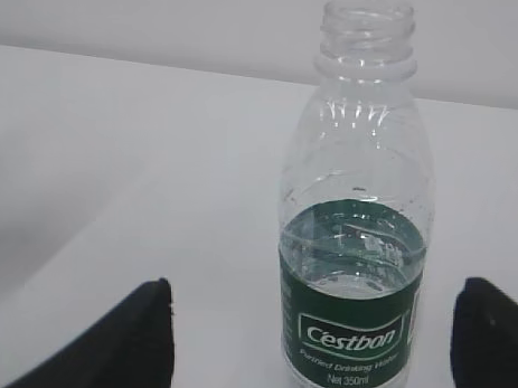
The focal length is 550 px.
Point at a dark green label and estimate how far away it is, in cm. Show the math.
Position in the image: (347, 343)
Opposite edges: (283, 321), (411, 337)
Span in the image = sqrt((411 - 283)**2 + (337 - 321)**2) = 129 px
Real span ~ 5.3 cm
Depth = focal length * real span / span in the image = 550 * 5.3 / 129 = 22.6 cm
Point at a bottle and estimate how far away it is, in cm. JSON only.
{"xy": [335, 304], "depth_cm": 20.3}
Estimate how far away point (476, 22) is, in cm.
47.2
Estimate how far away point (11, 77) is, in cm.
54.5
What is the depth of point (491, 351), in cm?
9.8
